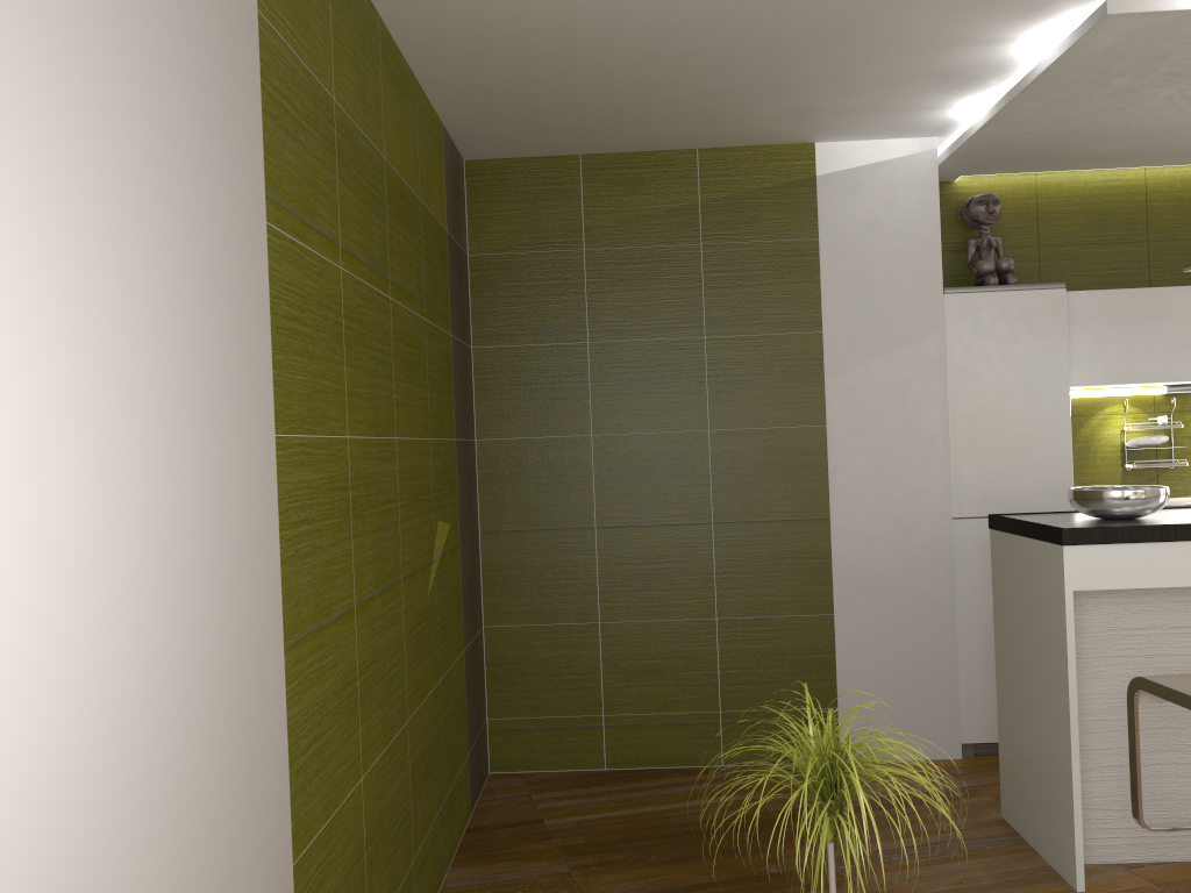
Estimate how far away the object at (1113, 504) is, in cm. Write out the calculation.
Endpoints: (1069, 500), (1167, 500)
True size ≈ 33.8 cm
Apparent size = 1167 − 1069 = 98 px
Focal length ≈ 1030 px
Distance from the camera = focal length × true size / apparent size = 1030 × 33.8 / 98 = 355.2 cm
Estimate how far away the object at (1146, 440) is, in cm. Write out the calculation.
Endpoints: (1124, 443), (1169, 439)
True size ≈ 21.1 cm
Apparent size = √((1169 − 1124)² + (443 − 439)²) = 45 px
Distance from the camera = focal length × true size / apparent size = 1030 × 21.1 / 45 = 483.0 cm
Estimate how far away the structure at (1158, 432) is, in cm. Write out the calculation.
Endpoints: (1174, 395), (1174, 468)
True size ≈ 35.2 cm
Apparent size = 468 − 395 = 73 px
Distance from the camera = focal length × true size / apparent size = 1030 × 35.2 / 73 = 496.7 cm
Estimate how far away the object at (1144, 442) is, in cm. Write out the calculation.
Endpoints: (1124, 444), (1169, 440)
True size ≈ 21.3 cm
Apparent size = √((1169 − 1124)² + (444 − 440)²) = 45 px
Distance from the camera = focal length × true size / apparent size = 1030 × 21.3 / 45 = 487.5 cm
